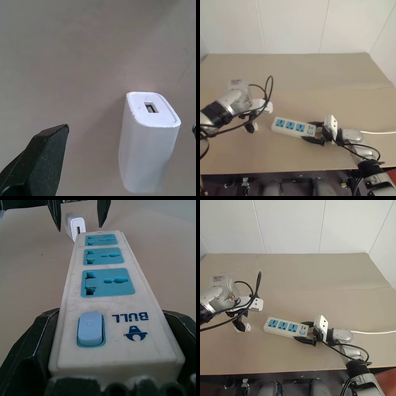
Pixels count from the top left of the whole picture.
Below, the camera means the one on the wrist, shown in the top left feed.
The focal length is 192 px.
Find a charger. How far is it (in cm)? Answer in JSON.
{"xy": [147, 140], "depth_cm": 9.3}
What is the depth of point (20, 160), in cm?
6.6
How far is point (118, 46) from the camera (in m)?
0.111
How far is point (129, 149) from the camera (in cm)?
10.2
